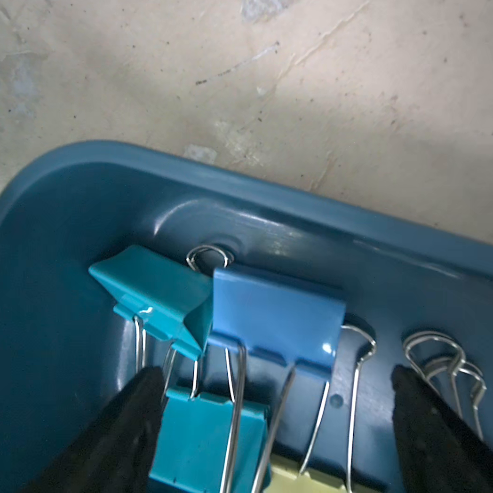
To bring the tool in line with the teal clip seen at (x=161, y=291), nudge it left.
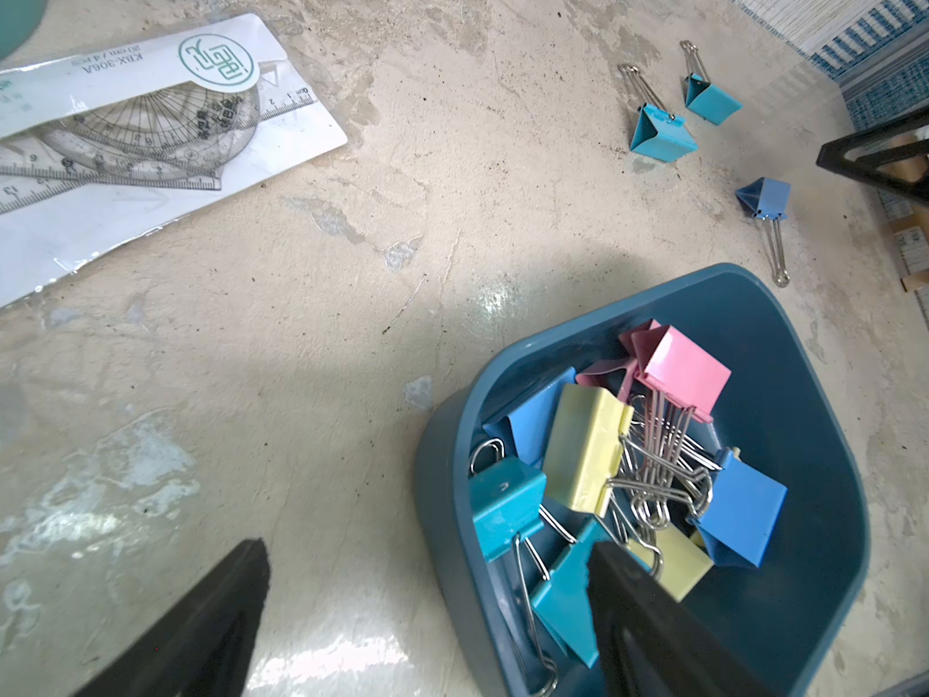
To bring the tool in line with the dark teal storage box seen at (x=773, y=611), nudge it right.
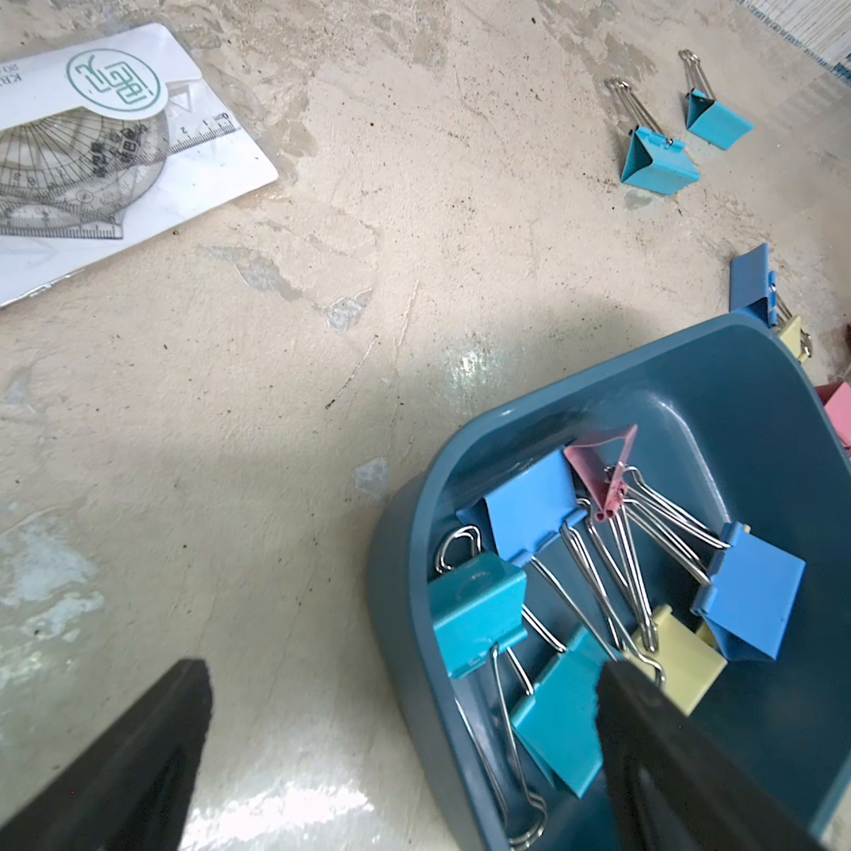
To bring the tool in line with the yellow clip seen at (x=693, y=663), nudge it right.
